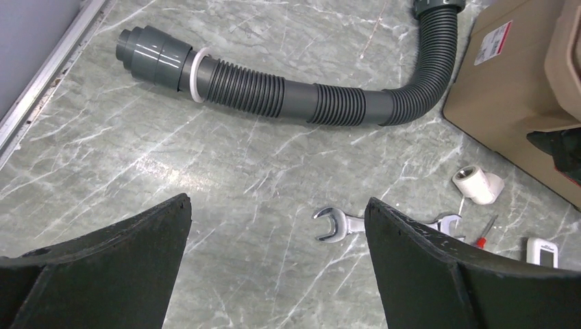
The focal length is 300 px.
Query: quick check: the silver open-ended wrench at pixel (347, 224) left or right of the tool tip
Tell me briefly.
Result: Easy: right.
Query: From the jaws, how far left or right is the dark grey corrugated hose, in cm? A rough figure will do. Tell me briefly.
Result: Around 12 cm left.
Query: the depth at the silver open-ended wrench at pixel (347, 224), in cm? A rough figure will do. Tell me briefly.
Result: About 36 cm from the camera.
